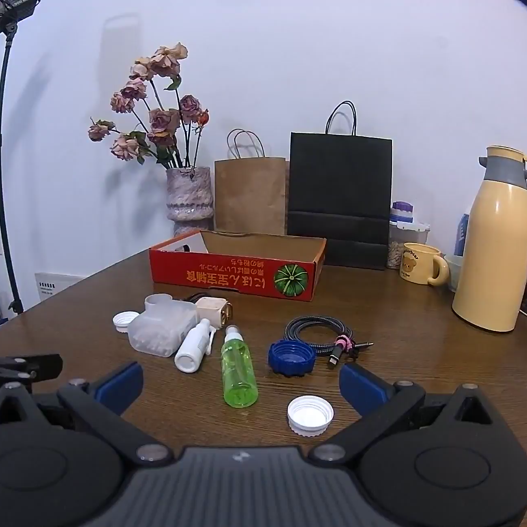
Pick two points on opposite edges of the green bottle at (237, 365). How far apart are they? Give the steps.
Actual size ≈ 3.1 cm
Opposite edges: (222, 367), (252, 365)
Size in pixels = √((252 - 222)² + (367 - 365)²) = 30 px
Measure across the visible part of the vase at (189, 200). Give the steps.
Actual size ≈ 13.1 cm
Opposite edges: (166, 201), (213, 199)
Size in pixels = √((213 - 166)² + (201 - 199)²) = 47 px
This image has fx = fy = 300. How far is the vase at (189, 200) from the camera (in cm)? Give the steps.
Distance = focal length · actual size / size in pixels = 300 · 13.1 / 47 = 83.6 cm
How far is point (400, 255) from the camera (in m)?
0.692
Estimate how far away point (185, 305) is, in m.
0.413
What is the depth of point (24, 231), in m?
1.175
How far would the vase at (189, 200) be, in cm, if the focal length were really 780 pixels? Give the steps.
Distance = focal length · actual size / size in pixels = 780 · 13.1 / 47 = 217.4 cm
